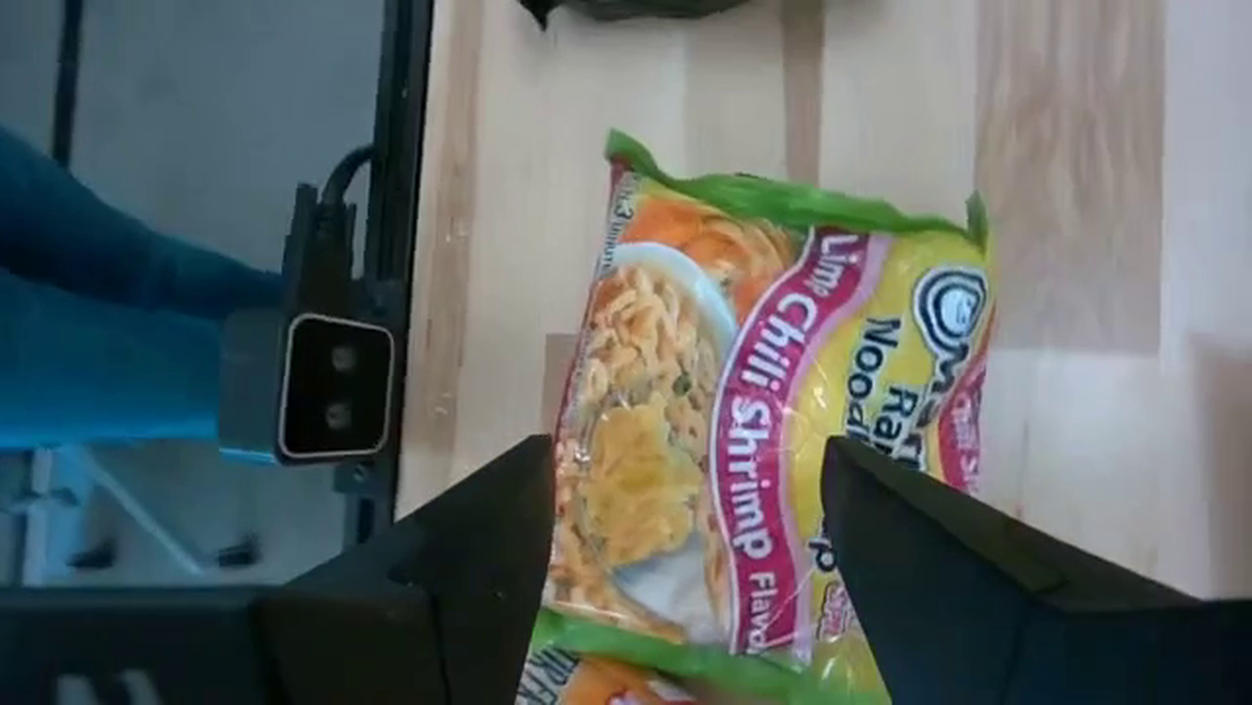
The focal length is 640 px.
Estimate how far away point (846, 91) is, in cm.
19.7
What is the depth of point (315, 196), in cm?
20.8
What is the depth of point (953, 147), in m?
0.187
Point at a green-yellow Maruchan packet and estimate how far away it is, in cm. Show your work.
Position in the image: (793, 302)
Opposite edges: (565, 391), (977, 463)
Span in the image = sqrt((977 - 565)^2 + (463 - 391)^2) = 418 px
True span: about 10.4 cm
Depth = focal length * true span / span in the image = 640 * 10.4 / 418 = 15.9 cm
